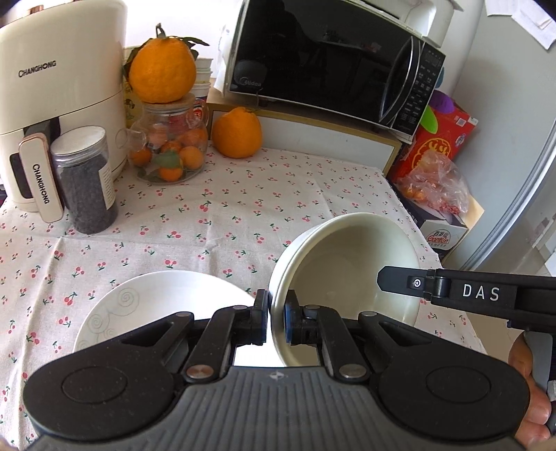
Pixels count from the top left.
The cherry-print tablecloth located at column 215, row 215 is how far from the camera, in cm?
It's roughly 34.7 cm from the lens.
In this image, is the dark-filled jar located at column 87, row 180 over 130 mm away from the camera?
Yes.
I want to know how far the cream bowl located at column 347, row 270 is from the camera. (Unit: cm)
Depth: 18.3 cm.
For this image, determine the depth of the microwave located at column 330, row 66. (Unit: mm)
It's roughly 413 mm from the lens.
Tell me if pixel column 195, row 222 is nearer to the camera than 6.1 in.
No.
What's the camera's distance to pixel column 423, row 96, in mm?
461 mm from the camera.
